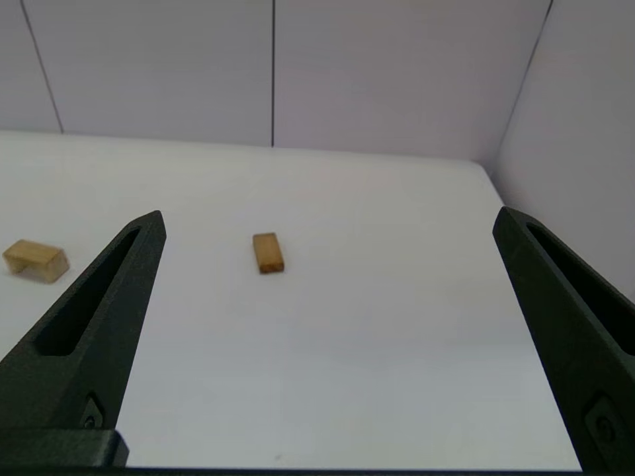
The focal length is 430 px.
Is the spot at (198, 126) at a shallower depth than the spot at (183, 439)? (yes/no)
no
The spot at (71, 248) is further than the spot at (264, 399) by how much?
13.9 centimetres
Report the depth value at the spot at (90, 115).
71.8 centimetres
